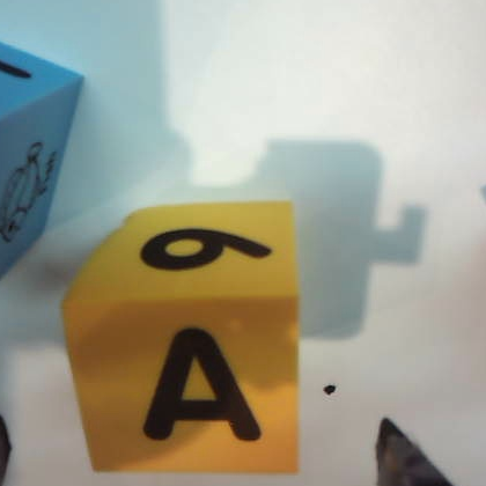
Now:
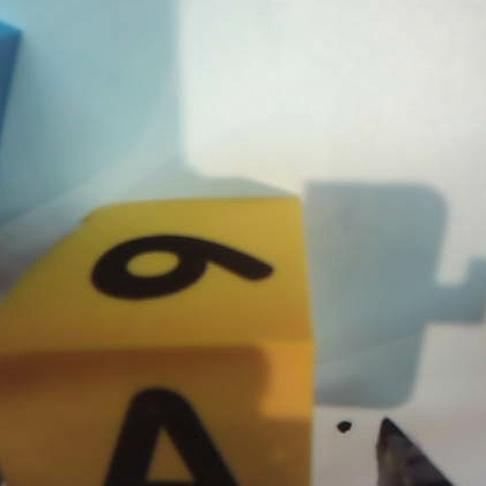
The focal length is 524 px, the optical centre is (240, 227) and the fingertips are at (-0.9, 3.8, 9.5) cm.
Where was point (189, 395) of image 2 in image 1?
[213, 333]
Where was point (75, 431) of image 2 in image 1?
[133, 360]
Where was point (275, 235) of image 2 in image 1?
[273, 228]
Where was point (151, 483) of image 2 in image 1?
[186, 399]
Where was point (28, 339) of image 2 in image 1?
[102, 295]
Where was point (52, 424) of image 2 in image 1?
[117, 355]
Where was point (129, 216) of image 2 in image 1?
[163, 215]
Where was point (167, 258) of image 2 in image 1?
[194, 243]
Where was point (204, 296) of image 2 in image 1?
[222, 268]
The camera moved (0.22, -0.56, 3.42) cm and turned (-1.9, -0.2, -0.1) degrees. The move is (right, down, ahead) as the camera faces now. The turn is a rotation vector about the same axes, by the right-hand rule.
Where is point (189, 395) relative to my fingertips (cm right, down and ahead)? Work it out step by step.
Same point in image 1: (213, 333)
Lens distortion: small
With the camera's turn undone = (213, 333) rotated by (1.9, 0.2, 0.1) degrees = (215, 315)
Parallax in y = 315 - 395 = -80 px
Pixels from centre = 315 - 227 = 88 px
Depth = (focal length * move down - pixels from centre * move ahead) / parallax = (524 * (-0.56) - 88 * 3.42) / (-80) = (-293.44 - 300.96) / (-80) = -594.4 / (-80) = 7.4 cm
Right of the camera = (x - centre x) * depth / focal length = (189 - 240) * 7.4 / 524 = -0.7 cm
Down from the camera = (y - centre y) * depth / focal length = (395 - 227) * 7.4 / 524 = 2.4 cm
From the fingertips = (right, down, depth) - fingertips = (-0.7, 2.4, 7.4) - (-0.9, 3.8, 9.5) = (0.2, -1.4, -2.1) cm
Between the fingers? no
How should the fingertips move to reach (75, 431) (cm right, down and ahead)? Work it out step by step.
Same point in image 1: (133, 360)
Lens distortion: small
With the camera's turn undone = (133, 360) rotated by (1.9, 0.2, 0.1) degrees = (136, 341)
Parallax in y = 341 - 431 = -90 px
Pixels from centre = 341 - 227 = 114 px
Depth = (focal length * move down - pixels from centre * move ahead) / parallax = (524 * (-0.56) - 114 * 3.42) / (-90) = (-293.44 - 389.88) / (-90) = -683.32 / (-90) = 7.6 cm
Right of the camera = (x - centre x) * depth / focal length = (75 - 240) * 7.6 / 524 = -2.4 cm
Down from the camera = (y - centre y) * depth / focal length = (431 - 227) * 7.6 / 524 = 3.0 cm
From the fingertips = (right, down, depth) - fingertips = (-2.4, 3.0, 7.6) - (-0.9, 3.8, 9.5) = (-1.5, -0.8, -1.9) cm
Between the fingers? maybe
